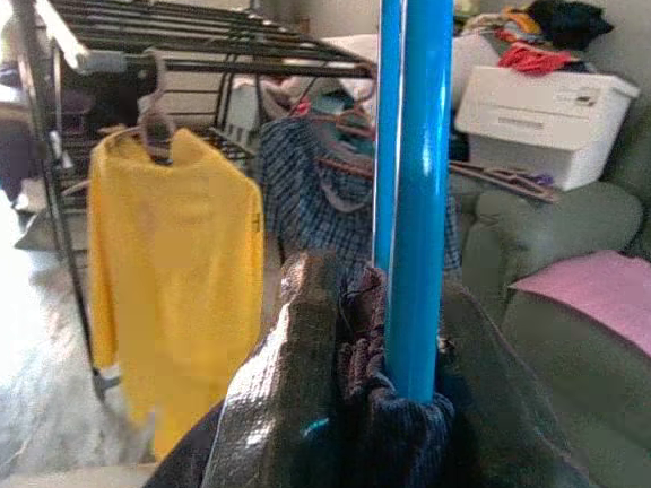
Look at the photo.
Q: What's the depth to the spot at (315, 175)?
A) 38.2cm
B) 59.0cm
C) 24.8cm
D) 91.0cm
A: D)
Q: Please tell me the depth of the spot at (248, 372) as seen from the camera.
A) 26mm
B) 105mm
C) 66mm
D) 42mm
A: C)
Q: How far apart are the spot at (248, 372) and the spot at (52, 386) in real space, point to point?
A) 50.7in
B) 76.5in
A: A)
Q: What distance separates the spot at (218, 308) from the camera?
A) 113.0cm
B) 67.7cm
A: B)
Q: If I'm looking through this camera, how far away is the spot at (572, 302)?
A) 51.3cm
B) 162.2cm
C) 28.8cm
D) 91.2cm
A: D)
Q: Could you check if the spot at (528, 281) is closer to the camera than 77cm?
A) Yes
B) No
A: B)
